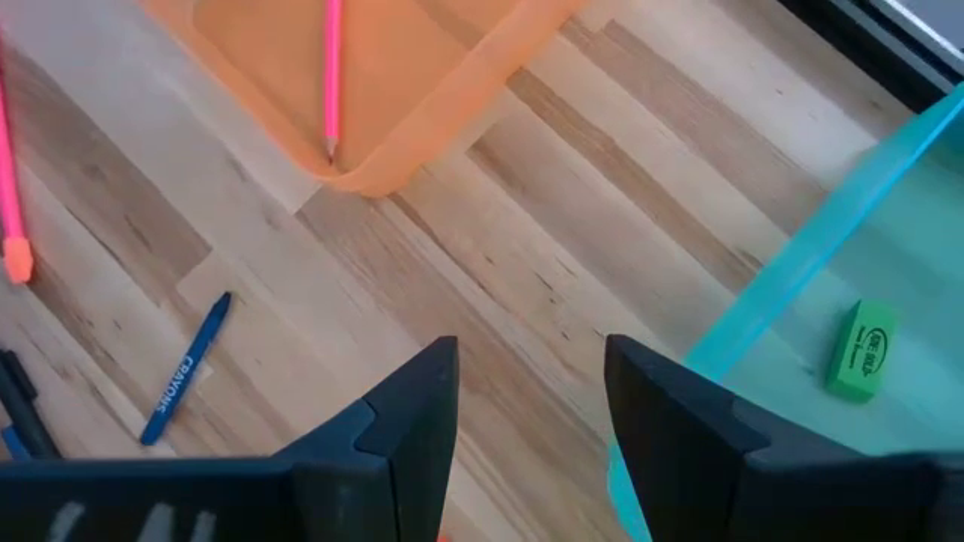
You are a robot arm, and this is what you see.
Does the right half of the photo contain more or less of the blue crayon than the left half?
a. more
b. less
b
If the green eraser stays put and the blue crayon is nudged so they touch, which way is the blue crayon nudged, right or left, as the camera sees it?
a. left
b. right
b
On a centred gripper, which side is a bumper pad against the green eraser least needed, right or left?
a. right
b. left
b
